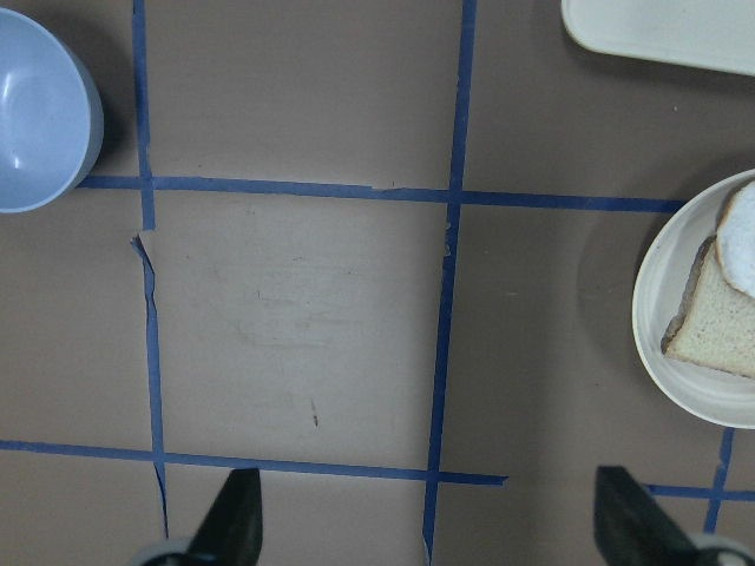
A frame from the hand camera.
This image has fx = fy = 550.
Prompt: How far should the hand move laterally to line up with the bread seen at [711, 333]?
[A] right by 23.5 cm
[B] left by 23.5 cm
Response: [A] right by 23.5 cm

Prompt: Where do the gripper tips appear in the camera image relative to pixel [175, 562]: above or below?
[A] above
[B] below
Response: [A] above

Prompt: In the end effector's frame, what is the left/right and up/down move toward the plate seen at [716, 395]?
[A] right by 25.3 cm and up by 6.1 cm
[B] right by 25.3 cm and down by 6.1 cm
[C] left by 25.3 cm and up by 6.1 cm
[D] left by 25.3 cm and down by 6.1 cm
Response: [B] right by 25.3 cm and down by 6.1 cm

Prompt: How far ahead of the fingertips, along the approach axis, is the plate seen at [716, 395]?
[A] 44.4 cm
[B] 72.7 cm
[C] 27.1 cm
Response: [C] 27.1 cm

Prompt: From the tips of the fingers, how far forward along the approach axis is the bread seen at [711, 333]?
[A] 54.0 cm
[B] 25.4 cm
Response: [B] 25.4 cm

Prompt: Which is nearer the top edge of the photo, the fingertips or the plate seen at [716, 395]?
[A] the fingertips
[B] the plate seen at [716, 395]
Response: [B] the plate seen at [716, 395]

